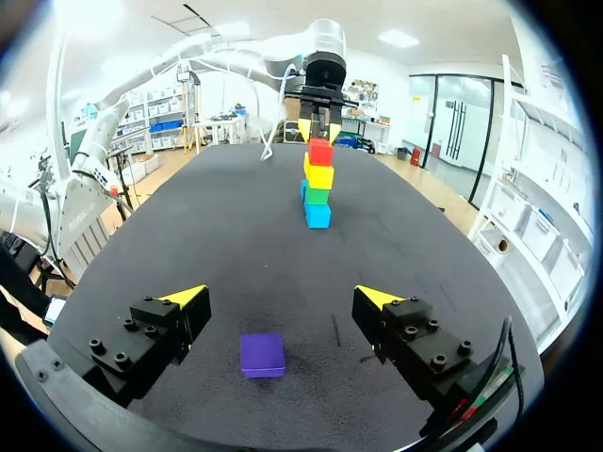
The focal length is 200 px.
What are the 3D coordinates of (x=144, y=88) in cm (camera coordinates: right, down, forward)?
(-342.9, -313.5, 301.2)

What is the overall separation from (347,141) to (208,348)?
440.8 cm

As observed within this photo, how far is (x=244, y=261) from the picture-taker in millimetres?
234

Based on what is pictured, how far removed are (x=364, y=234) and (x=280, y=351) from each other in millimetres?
224

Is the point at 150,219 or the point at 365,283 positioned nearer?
the point at 365,283

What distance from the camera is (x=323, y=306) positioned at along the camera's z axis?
18.6cm

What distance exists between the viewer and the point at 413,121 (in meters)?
3.79

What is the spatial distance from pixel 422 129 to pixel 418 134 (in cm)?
17.5

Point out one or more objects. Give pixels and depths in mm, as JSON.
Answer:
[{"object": "small purple cube", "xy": [261, 355], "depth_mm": 113}]

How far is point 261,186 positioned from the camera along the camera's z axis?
417mm

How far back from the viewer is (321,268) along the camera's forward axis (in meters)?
0.23

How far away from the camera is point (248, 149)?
697mm

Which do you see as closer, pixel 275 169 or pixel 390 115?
pixel 275 169

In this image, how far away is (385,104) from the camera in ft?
12.52

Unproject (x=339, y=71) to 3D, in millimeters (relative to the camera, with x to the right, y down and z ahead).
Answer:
(84, -243, 252)

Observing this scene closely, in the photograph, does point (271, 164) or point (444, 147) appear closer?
point (271, 164)

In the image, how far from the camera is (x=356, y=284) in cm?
20.9

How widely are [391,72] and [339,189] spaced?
515.2 centimetres
